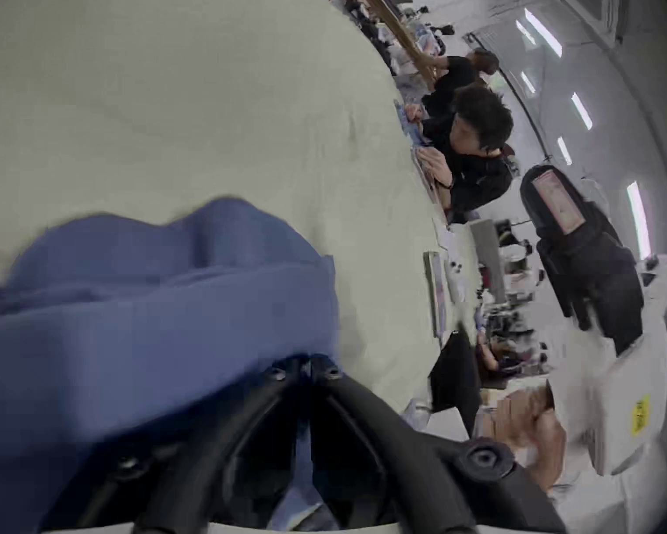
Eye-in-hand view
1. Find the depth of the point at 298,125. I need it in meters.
0.195 meters
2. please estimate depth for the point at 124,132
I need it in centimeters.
7.9 centimeters
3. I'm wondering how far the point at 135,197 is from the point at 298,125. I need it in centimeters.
15.8 centimeters
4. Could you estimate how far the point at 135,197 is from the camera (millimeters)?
84 millimeters
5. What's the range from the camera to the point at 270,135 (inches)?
6.5 inches
